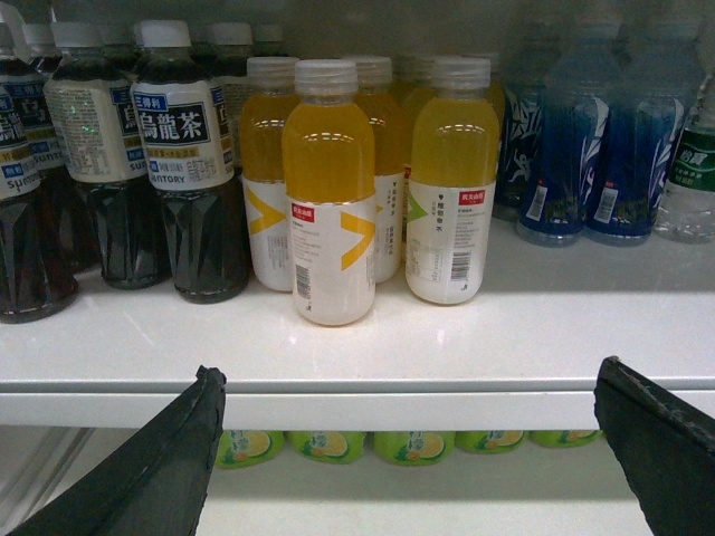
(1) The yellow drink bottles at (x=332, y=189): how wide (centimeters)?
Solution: 6.0 cm
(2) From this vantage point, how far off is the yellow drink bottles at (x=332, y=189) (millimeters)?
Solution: 290 mm
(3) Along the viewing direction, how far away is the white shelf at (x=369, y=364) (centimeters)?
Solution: 31.1 cm
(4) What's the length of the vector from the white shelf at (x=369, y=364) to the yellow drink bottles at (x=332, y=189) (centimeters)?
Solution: 12.2 cm
